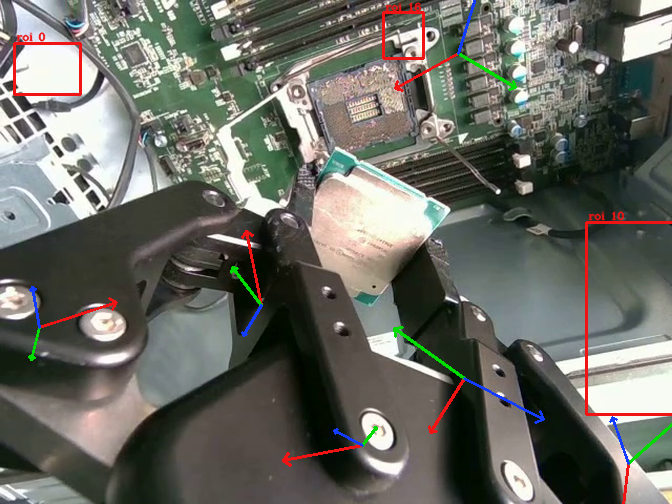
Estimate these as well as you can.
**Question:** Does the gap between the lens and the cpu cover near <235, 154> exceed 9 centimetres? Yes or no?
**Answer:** Yes.

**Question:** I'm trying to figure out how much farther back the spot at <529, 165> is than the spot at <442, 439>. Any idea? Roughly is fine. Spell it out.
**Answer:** Nineteen centimetres.

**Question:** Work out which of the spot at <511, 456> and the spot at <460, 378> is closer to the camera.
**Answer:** The spot at <511, 456>.

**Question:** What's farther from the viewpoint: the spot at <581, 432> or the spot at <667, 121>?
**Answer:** The spot at <667, 121>.

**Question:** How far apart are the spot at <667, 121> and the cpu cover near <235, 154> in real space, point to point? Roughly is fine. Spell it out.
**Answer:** Twenty-four centimetres.

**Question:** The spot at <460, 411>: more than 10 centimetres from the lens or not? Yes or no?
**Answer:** No.

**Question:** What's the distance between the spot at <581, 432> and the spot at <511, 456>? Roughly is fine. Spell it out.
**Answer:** Three centimetres.

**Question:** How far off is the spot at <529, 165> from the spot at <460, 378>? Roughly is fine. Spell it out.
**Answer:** Twenty-two centimetres.

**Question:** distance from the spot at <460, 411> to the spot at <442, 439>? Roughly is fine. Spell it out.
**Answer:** One centimetre.

